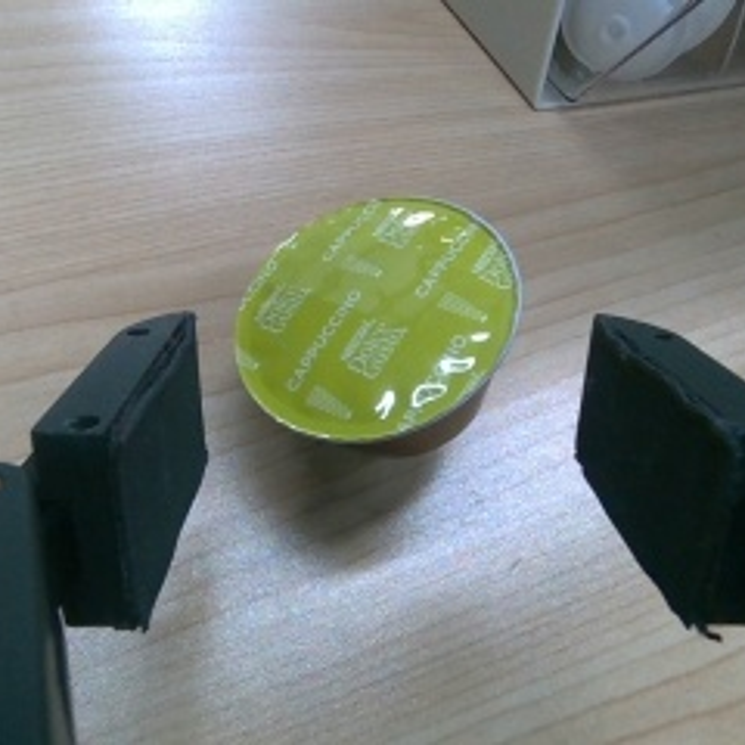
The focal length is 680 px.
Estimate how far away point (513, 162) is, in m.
0.21
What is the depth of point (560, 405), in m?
0.16
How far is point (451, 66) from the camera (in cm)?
23.3
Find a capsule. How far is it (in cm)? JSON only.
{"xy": [377, 318], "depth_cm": 11.9}
